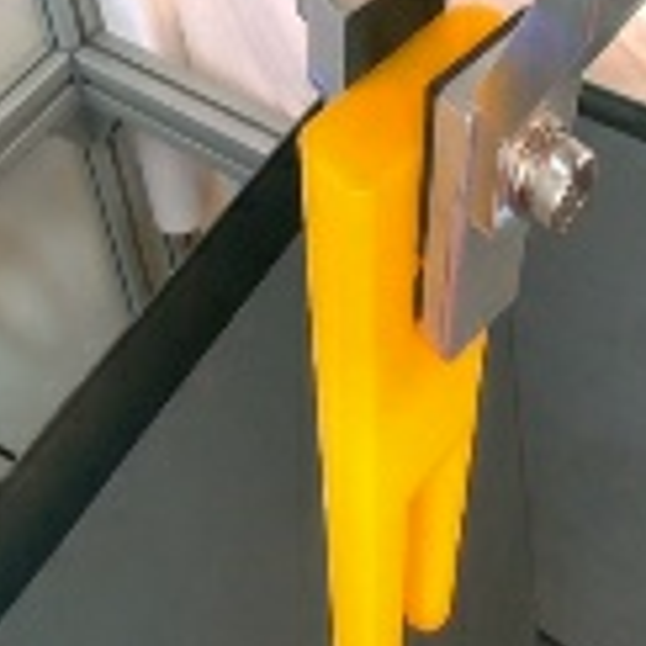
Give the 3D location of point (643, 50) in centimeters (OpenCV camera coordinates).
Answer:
(19.7, -12.5, 51.2)

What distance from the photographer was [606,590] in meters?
0.416

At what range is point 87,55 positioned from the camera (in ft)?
2.701

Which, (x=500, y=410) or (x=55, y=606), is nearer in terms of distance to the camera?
(x=55, y=606)

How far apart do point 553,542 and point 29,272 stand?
687 millimetres

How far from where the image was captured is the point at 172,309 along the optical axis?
401 millimetres

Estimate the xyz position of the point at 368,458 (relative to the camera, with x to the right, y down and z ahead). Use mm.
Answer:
(9, 21, 167)

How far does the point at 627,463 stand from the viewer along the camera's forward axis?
0.415m

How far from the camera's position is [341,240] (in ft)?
0.439

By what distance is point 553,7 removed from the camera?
10.3 cm

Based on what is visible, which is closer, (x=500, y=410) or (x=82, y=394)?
(x=82, y=394)

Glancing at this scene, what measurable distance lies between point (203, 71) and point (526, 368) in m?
0.462

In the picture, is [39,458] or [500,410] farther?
[500,410]

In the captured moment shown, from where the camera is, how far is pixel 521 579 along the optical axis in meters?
0.428

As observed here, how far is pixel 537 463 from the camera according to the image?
1.435ft

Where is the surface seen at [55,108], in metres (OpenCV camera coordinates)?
(-0.254, -0.152, 0.821)

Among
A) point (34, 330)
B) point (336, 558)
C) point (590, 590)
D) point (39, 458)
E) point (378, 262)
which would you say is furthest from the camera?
point (34, 330)

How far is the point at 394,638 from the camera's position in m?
0.211

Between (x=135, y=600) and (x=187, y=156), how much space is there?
1.767 feet

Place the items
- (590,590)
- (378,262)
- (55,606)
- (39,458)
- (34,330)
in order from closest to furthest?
1. (378,262)
2. (55,606)
3. (39,458)
4. (590,590)
5. (34,330)

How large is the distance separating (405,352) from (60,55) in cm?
74.6

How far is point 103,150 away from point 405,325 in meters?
0.780

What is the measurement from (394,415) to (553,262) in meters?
0.301
